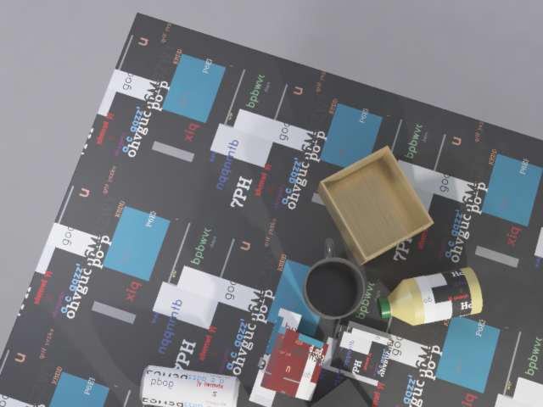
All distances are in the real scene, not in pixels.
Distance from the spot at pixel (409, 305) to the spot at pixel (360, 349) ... 10.3 centimetres
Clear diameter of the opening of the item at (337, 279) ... 7.9 centimetres
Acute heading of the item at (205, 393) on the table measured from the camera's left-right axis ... 8 degrees
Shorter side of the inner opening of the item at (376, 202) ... 10.6 centimetres
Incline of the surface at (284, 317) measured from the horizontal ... 0 degrees
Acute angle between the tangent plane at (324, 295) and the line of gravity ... 90 degrees
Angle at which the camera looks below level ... 79 degrees
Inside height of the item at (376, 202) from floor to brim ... 6.3 centimetres
